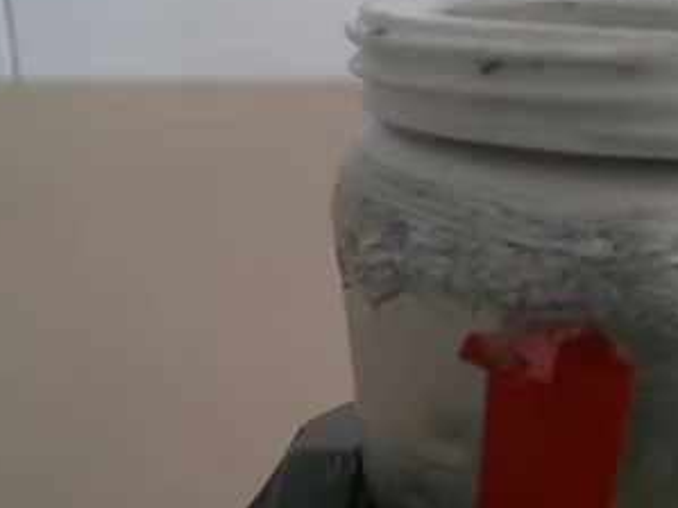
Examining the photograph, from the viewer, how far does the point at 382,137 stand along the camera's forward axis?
0.067 metres

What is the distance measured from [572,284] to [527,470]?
0.013 m

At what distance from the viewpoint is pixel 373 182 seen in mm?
66

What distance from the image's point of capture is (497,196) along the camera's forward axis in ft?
0.193

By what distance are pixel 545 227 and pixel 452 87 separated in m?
0.011

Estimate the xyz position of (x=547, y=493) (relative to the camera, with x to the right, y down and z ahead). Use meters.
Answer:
(0.014, 0.016, 0.057)

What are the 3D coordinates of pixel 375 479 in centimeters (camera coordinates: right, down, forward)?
(0.3, 1.8, 7.0)

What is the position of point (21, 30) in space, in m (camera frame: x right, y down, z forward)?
(-0.173, -0.122, 0.544)

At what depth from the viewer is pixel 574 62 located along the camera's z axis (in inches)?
2.21

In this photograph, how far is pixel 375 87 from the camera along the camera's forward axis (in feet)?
0.217

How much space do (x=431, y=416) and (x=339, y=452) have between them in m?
0.016

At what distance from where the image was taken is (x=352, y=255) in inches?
2.66

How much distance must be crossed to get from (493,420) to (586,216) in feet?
0.048

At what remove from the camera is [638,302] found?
5.5 cm

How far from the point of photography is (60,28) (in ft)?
1.800

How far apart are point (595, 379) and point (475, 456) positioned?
0.011 metres

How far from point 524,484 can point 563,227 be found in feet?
0.057

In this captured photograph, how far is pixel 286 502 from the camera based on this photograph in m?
0.071
